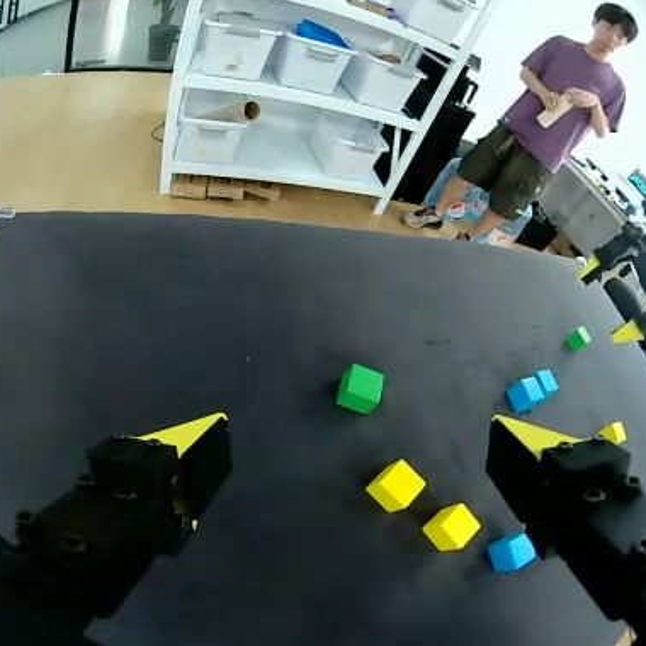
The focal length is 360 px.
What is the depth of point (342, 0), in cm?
105.0
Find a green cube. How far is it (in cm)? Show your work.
Position in the image: (362, 385)
Endpoints: (353, 410), (369, 369)
Size in pixels = √((369 - 353)² + (410 - 369)²) = 44 px
Real size ≈ 3.9 cm
Depth = focal length × real size / size in pixels = 360 × 3.9 / 44 = 31.9 cm
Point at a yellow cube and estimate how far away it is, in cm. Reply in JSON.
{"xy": [453, 527], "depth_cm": 23.3}
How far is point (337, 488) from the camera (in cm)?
25.3
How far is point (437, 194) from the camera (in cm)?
207.2
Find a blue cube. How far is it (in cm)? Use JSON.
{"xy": [509, 553], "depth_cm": 23.1}
